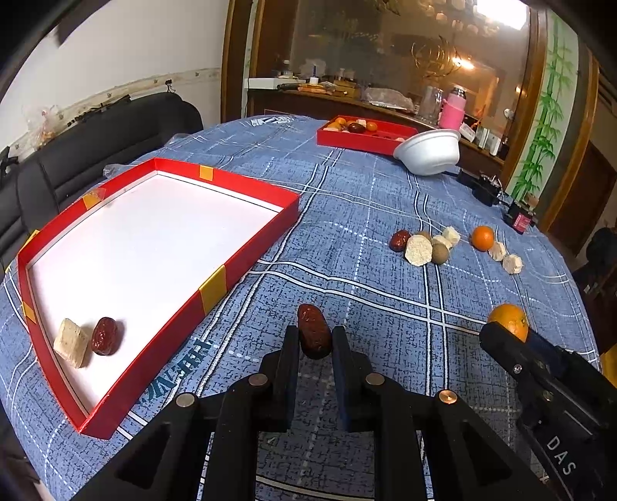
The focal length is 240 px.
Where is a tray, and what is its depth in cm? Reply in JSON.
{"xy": [153, 247], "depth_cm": 18.4}
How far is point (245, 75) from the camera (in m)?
1.00
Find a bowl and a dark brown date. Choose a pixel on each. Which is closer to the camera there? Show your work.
Bowl: pixel (427, 153), depth ≈ 34.0 cm
Dark brown date: pixel (316, 336), depth ≈ 11.0 cm
Comparison: 11.0 < 34.0
Answer: dark brown date
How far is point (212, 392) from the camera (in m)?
0.12
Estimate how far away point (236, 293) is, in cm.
17.0
